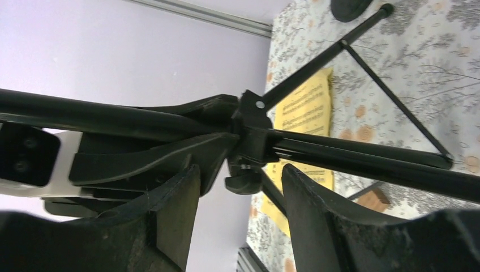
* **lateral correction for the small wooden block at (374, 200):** Right.
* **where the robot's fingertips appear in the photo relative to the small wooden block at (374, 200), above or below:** Above.
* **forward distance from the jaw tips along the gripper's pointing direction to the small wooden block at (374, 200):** 6.3 cm.
